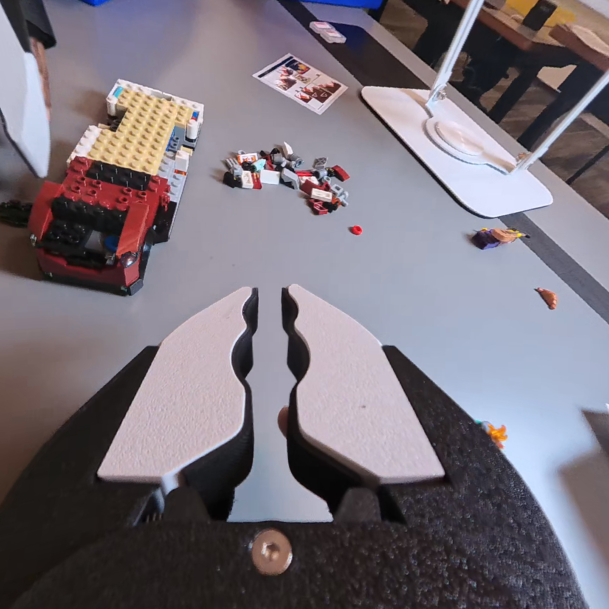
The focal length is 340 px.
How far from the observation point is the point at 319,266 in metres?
0.242

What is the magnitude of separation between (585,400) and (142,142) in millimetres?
353

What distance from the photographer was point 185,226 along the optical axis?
21.9cm

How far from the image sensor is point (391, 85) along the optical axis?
478mm

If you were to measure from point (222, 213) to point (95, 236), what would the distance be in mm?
94

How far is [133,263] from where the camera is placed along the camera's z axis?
0.162m

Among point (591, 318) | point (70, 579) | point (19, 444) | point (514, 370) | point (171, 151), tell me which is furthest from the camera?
point (591, 318)

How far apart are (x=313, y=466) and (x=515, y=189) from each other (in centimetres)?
44.6

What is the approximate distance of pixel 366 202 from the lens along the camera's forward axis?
0.306 m

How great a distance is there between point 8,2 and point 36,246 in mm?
108

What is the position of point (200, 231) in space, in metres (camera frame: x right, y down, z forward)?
(-0.070, -0.048, 0.221)

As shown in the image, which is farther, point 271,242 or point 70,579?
point 271,242

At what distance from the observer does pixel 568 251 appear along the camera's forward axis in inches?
15.06

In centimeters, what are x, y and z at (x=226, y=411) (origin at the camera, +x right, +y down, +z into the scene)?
(-1.8, 2.4, 7.4)

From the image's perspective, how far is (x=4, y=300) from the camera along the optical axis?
0.499 ft

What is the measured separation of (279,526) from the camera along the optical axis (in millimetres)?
52

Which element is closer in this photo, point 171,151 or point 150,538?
point 150,538

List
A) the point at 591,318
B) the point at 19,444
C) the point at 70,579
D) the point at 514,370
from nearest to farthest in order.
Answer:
the point at 70,579 < the point at 19,444 < the point at 514,370 < the point at 591,318

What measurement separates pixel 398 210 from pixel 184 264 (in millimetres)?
202

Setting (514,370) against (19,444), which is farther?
(514,370)

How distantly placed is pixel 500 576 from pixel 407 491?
0.016 meters

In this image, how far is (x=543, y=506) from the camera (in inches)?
7.90

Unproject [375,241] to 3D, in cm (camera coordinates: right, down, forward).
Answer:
(5.3, -5.0, 28.0)
